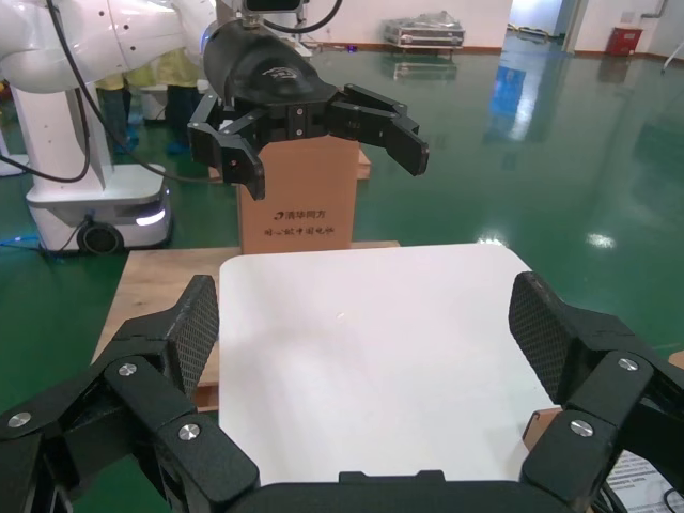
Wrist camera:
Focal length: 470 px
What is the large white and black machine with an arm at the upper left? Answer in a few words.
A robot arm with a gripper
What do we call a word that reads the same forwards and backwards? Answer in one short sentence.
It is called a palindrome.
Figure out whether the spot at (506, 364) or the spot at (93, 251) is nearer the camera.
the spot at (506, 364)
Say the depth of the tall cardboard box located at (297, 210).
approx. 169.1 cm
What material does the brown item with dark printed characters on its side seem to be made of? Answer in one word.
Cardboard
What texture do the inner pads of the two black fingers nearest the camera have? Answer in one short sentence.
They have a fine, bumpy, grid-like texture.
